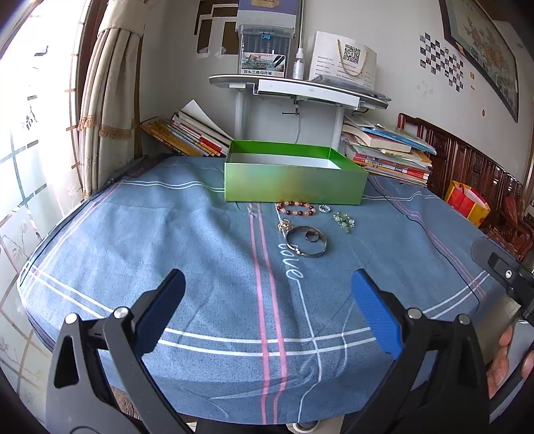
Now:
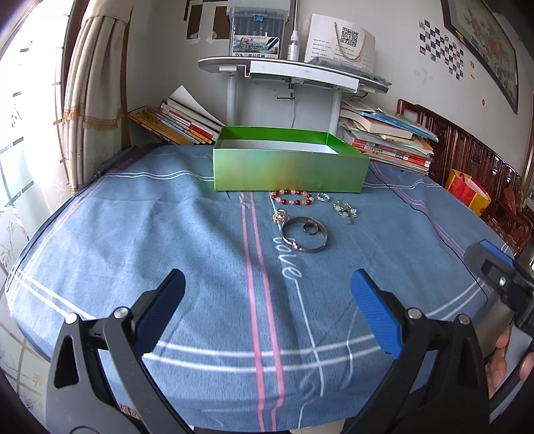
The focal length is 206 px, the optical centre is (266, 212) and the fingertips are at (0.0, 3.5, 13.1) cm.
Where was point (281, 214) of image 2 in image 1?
[286, 223]
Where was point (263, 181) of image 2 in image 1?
[270, 193]
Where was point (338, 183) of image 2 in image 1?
[338, 196]
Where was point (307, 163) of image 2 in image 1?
[310, 177]
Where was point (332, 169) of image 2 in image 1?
[333, 183]
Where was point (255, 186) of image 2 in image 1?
[262, 197]
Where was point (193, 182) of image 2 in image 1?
[205, 192]
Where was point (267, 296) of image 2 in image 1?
[273, 293]
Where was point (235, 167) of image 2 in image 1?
[244, 180]
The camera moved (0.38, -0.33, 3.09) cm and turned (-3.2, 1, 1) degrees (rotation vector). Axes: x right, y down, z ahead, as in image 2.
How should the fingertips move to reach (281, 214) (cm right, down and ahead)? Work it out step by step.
In image 1: (286, 223)
Lens distortion: small
With the camera's turn undone = (286, 223) rotated by (3.2, -1, -1) degrees = (282, 211)
Shift in y = 211 - 214 = -3 px, too small to triangulate
Depth ~ 27.8 cm
Right of the camera = (x - centre x) * depth / focal length = (281 - 266) * 27.8 / 206 = 2.0 cm
Down from the camera = (y - centre y) * depth / focal length = (214 - 212) * 27.8 / 206 = 0.3 cm
Offset = (right, down, depth) - fingertips = (2.0, 0.3, 27.8) - (0.0, 3.5, 13.1) = (2.0, -3.2, 14.7) cm
Would the fingertips close on that exact spot? no
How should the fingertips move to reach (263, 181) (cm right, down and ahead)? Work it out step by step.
In image 1: (270, 193)
Lens distortion: small
With the camera's turn undone = (270, 193) rotated by (3.2, -1, -1) degrees = (266, 181)
Shift in x = 266 - 263 = 3 px, too small to triangulate
Depth ~ 33.1 cm
Right of the camera = (x - centre x) * depth / focal length = (263 - 266) * 33.1 / 206 = -0.5 cm
Down from the camera = (y - centre y) * depth / focal length = (181 - 212) * 33.1 / 206 = -5.0 cm
Offset = (right, down, depth) - fingertips = (-0.5, -5.0, 33.1) - (0.0, 3.5, 13.1) = (-0.5, -8.5, 20.0) cm
Would the fingertips close on that exact spot? no
